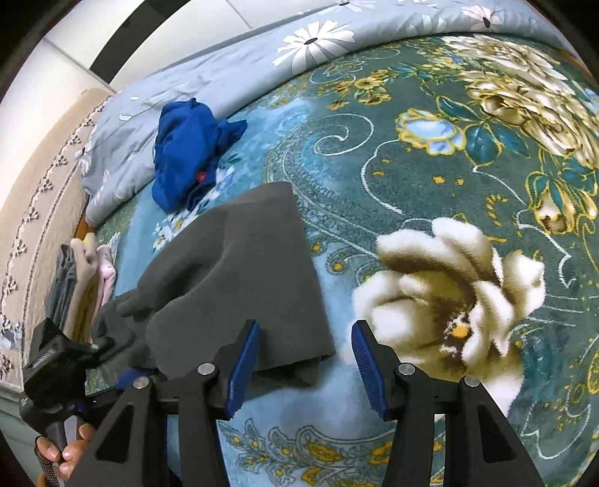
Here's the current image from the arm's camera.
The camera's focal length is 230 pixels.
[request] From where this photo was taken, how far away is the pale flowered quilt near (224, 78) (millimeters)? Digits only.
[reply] 445
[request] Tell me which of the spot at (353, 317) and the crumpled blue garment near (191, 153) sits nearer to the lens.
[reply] spot at (353, 317)
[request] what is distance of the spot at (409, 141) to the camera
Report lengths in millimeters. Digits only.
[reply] 192
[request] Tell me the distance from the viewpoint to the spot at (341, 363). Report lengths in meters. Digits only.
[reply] 0.155
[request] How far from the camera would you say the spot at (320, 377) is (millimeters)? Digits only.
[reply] 158
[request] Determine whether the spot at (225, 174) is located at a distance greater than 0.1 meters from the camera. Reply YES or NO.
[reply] YES
